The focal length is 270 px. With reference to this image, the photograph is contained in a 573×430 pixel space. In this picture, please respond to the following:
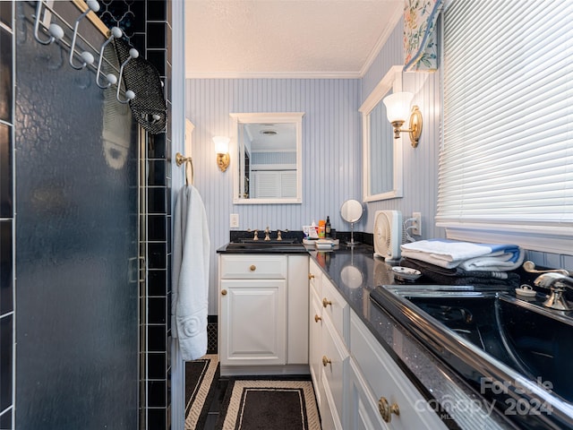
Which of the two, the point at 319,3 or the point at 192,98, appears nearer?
the point at 319,3

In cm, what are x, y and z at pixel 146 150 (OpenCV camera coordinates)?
(-59, -27, 111)

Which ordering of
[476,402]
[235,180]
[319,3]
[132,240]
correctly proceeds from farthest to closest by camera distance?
[235,180], [319,3], [132,240], [476,402]

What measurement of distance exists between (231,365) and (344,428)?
49.4 inches

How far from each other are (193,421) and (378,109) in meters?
2.51

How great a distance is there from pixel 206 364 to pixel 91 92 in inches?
84.6

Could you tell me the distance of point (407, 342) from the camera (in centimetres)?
56

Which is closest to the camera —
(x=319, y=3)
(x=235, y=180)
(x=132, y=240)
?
(x=132, y=240)

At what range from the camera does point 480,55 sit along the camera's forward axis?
3.57 feet

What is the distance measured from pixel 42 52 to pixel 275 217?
2.05 metres

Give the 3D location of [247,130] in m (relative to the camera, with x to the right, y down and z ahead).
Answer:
(-0.38, -0.82, 2.58)

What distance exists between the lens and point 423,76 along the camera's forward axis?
152 cm

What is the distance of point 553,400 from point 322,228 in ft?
7.05

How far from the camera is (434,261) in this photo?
982 millimetres

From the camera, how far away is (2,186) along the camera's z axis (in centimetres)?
52

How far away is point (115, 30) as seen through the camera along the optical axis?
0.81 m

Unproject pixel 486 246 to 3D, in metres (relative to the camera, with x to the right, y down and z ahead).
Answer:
(0.69, 0.11, 0.91)

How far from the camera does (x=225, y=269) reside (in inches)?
78.8

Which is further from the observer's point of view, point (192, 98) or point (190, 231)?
point (192, 98)

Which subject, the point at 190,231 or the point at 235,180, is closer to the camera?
the point at 190,231

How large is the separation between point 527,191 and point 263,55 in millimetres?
2143

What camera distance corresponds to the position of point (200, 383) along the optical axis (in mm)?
1939

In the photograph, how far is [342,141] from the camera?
2588 millimetres
